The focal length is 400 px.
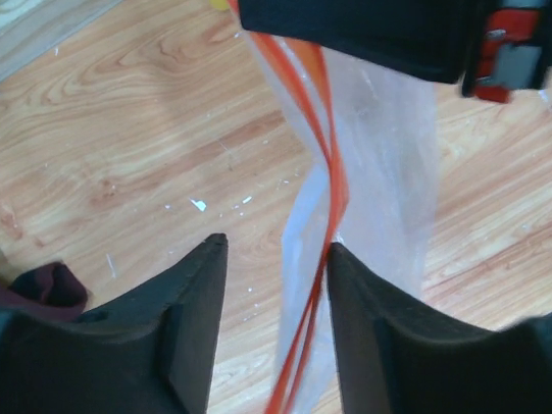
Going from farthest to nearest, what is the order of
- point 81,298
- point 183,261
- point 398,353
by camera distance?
point 81,298 → point 183,261 → point 398,353

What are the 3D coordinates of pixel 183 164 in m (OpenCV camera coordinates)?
(-0.083, -0.038, 0.355)

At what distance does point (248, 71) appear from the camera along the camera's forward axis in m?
0.360

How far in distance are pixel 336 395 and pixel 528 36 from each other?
337 millimetres

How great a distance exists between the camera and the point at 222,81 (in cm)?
35.9

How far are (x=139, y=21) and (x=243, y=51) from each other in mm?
99

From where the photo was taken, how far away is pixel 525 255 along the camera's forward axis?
14.06 inches

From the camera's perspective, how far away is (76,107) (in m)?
0.355

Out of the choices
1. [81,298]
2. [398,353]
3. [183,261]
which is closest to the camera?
[398,353]

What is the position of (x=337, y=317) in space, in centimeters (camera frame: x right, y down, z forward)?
(1.9, 3.4, 12.3)

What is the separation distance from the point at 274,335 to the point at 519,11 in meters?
0.317

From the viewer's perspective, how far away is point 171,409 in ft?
0.282

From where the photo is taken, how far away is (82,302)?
1.103 ft

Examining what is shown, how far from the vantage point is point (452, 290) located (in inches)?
13.95

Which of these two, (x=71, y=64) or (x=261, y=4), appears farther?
(x=71, y=64)

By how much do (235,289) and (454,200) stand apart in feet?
0.695

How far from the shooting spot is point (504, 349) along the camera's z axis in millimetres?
41

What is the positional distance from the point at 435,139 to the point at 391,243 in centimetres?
10.3

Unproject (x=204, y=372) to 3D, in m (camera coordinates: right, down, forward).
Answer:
(-0.022, 0.051, 0.124)

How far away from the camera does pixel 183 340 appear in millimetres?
93

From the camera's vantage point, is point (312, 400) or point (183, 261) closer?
point (183, 261)

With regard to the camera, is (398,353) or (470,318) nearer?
(398,353)

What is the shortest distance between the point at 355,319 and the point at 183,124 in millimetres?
297
